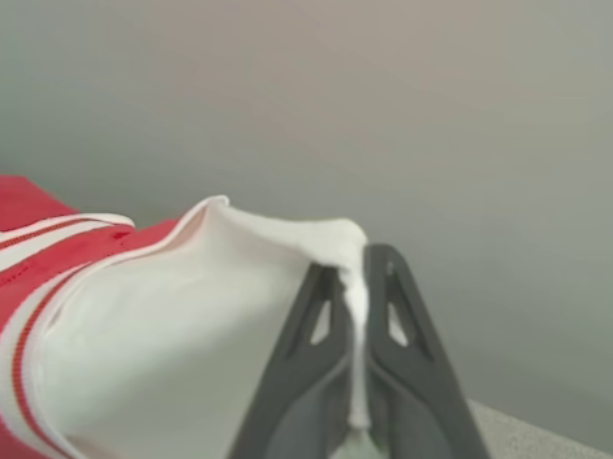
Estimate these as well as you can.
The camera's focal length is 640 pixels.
From the camera's viewpoint, the farther of the spot at pixel column 596, row 60 and the spot at pixel column 574, row 232 is the spot at pixel column 574, row 232.
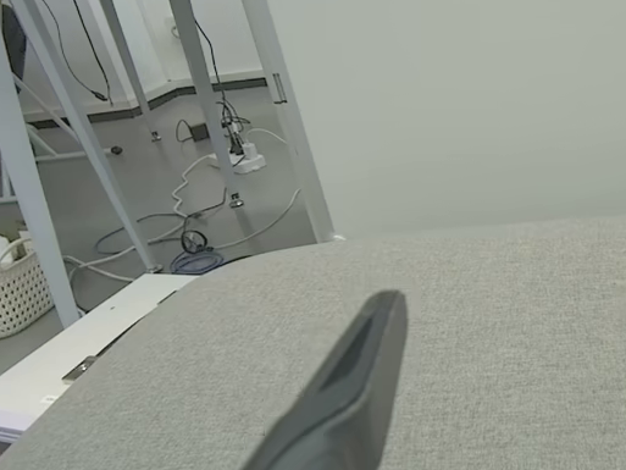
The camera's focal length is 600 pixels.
From the camera's viewpoint, the farther of the spot at pixel column 234, row 321 and the spot at pixel column 206, row 204 is the spot at pixel column 206, row 204.
